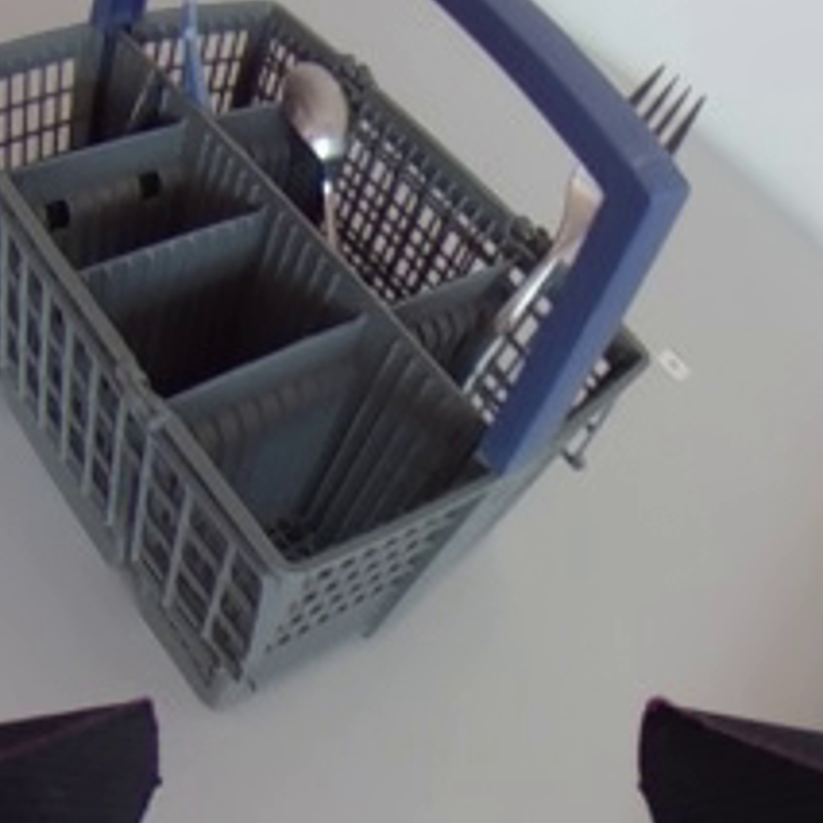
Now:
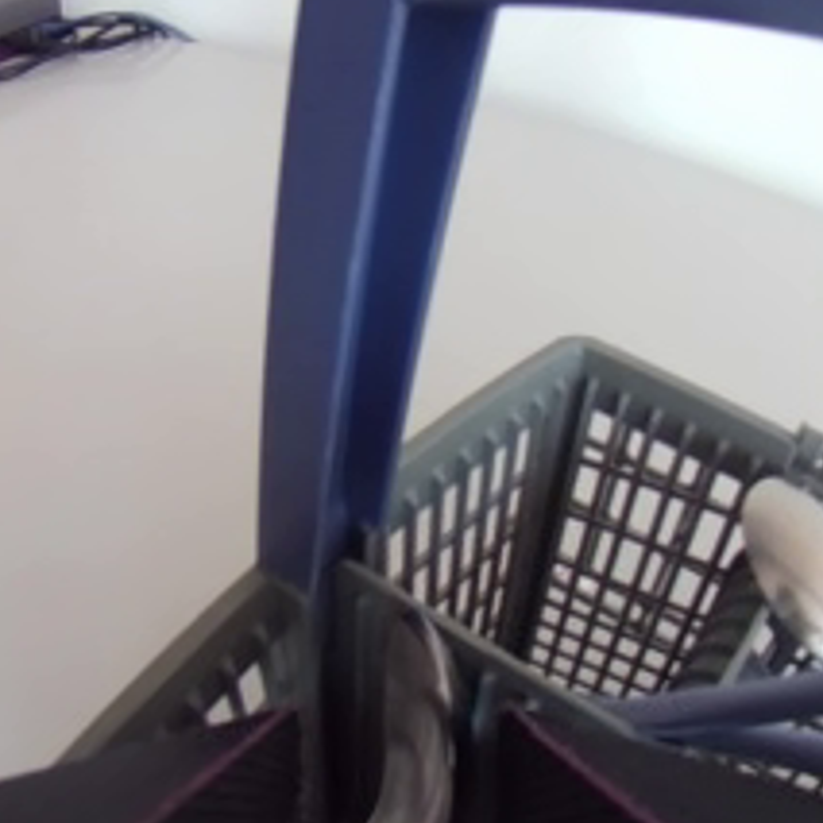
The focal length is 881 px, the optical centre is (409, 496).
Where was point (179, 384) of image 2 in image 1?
hidden
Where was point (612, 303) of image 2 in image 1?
[418, 75]
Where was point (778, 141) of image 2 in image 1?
[629, 30]
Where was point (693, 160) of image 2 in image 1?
[563, 26]
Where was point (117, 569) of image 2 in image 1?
hidden
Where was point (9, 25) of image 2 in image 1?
out of view
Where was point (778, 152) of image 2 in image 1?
[626, 39]
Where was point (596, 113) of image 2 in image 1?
out of view
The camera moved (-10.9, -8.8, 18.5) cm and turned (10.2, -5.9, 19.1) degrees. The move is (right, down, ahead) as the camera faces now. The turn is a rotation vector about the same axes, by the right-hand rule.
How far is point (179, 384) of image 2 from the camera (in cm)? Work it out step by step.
In image 1: hidden, so can't triangulate
Depth by eye ≈ 34.2 cm
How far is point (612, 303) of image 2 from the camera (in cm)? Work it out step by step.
In image 1: (418, 75)
Lens distortion: too large to triangulate
Depth by eye ≈ 40.2 cm
